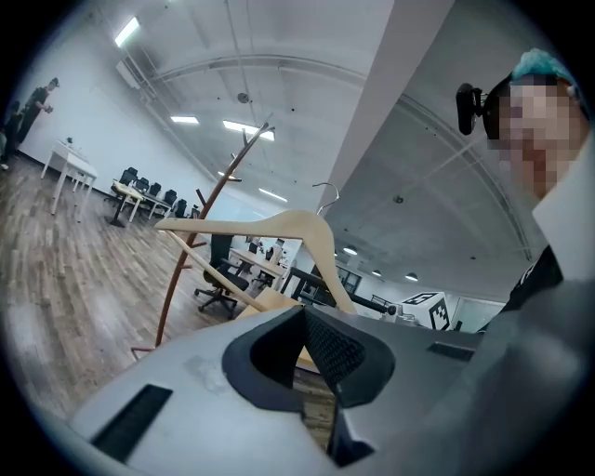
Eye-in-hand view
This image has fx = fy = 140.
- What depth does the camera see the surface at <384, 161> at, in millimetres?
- 2190 millimetres
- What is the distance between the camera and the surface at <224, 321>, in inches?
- 57.4 inches
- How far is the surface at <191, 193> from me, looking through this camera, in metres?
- 5.301 metres
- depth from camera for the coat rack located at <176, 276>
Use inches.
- 21.3 inches
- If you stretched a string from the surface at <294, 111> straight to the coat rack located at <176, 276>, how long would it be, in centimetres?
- 323.1 centimetres
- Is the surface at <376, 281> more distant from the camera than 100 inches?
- yes
